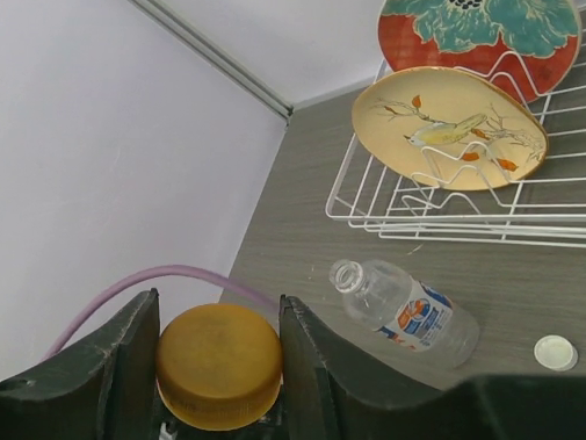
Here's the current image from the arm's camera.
One statement says the white cap at x=555, y=352 is right of the image centre; another says it is left. Which should be accepted, the first or the second?
(A) the second (B) the first

B

Which side of the orange cap at x=219, y=365, right or left in the image, would need padding to protect it from a sideways knock against the white cap at x=555, y=352?
(A) right (B) left

A

